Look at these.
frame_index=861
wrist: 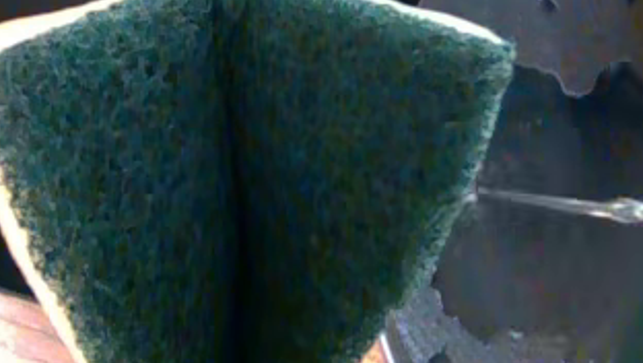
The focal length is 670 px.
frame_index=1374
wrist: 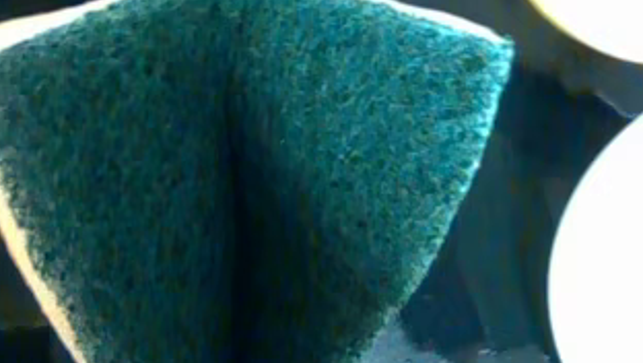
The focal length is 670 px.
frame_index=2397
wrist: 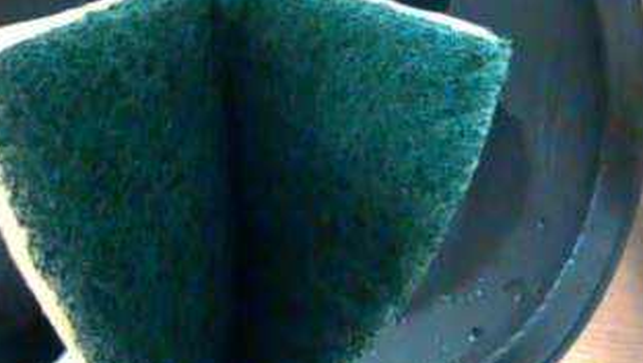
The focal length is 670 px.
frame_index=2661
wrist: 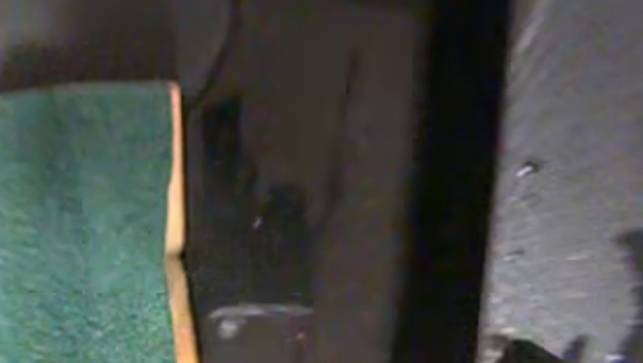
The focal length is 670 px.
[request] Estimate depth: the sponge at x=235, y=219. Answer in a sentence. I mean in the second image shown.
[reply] The sponge at x=235, y=219 lies at roughly 0.078 meters from the camera.
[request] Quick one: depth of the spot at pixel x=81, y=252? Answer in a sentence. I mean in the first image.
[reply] The z-distance from the camera to the spot at pixel x=81, y=252 is 0.064 meters.
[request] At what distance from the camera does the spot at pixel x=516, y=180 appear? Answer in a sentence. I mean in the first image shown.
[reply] The distance from the camera to the spot at pixel x=516, y=180 is 0.302 meters.
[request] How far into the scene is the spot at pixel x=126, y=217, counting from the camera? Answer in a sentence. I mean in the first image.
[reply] Seen from the camera, the spot at pixel x=126, y=217 lies at a depth of 0.067 meters.
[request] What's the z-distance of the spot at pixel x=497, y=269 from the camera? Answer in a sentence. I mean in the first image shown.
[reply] The z-distance from the camera to the spot at pixel x=497, y=269 is 0.302 meters.
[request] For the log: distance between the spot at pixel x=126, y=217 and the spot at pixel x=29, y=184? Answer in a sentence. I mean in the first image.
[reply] The estimated distance from the spot at pixel x=29, y=184 to the spot at pixel x=126, y=217 is 0.011 meters.
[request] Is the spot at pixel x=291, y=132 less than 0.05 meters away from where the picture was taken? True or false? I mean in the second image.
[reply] False
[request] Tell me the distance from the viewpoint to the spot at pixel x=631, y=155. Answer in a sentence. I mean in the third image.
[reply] From where the picture was taken, the spot at pixel x=631, y=155 is about 0.483 meters away.
